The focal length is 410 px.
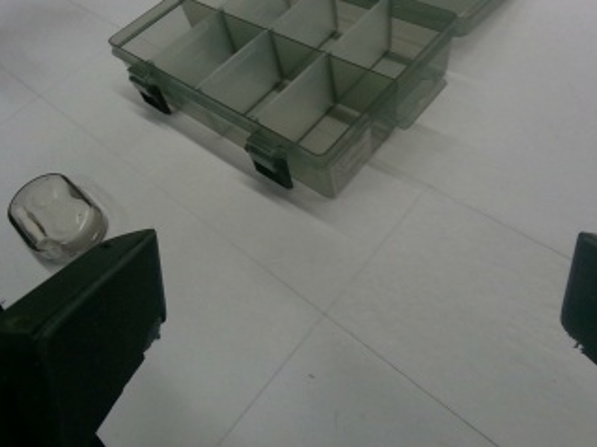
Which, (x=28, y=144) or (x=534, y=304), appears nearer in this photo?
(x=534, y=304)

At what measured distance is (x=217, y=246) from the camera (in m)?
0.232

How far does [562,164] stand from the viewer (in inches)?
8.41

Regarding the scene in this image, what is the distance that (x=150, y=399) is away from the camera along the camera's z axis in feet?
0.642

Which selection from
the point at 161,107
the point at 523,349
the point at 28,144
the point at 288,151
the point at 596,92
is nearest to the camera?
the point at 523,349

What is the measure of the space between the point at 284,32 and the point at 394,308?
19.2 cm

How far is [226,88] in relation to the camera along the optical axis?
0.836 feet

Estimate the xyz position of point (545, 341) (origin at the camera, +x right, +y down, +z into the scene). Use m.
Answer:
(0.109, 0.052, 0.172)

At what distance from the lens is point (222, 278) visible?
22.0 centimetres

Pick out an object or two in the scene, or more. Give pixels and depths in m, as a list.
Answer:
- dish (58, 218): 0.243 m

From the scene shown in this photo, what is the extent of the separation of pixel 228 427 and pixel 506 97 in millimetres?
242

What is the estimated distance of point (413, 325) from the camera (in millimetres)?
188

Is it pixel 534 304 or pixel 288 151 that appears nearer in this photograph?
pixel 534 304

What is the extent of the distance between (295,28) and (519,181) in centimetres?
17.5

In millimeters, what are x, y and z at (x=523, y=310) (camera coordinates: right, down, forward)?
(104, 40, 181)

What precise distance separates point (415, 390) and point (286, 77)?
0.711 feet

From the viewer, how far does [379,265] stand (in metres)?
0.206

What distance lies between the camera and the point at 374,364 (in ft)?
0.599
